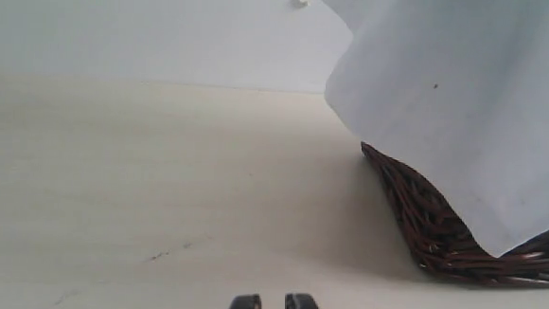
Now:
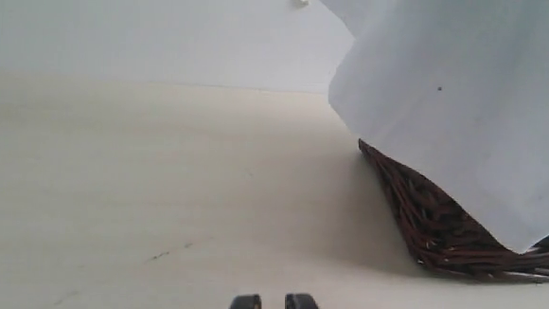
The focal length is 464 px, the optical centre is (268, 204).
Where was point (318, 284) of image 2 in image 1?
[318, 285]
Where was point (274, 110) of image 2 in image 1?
[277, 112]
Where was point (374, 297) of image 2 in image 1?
[376, 300]
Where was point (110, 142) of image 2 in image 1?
[112, 142]
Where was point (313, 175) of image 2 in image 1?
[316, 178]
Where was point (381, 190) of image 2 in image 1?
[384, 194]
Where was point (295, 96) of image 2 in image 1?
[298, 98]
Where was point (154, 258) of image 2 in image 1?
[155, 259]
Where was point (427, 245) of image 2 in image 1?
[430, 249]
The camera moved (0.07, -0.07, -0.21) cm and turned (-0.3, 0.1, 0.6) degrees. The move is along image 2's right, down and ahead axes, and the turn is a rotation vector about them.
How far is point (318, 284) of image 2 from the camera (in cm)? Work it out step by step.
In image 1: (318, 285)
Lens distortion: small
Without the rotation = (318, 285) rotated by (0.3, -0.1, -0.6) degrees = (318, 282)
Shift in y = 282 - 284 = -2 px, too small to triangulate
Depth by eye ≈ 35.2 cm
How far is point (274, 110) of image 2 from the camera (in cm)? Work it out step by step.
In image 1: (277, 112)
Lens distortion: small
Without the rotation = (277, 112) rotated by (0.3, -0.1, -0.6) degrees = (275, 109)
Shift in x = 275 - 274 = 1 px, too small to triangulate
Depth by eye ≈ 62.7 cm
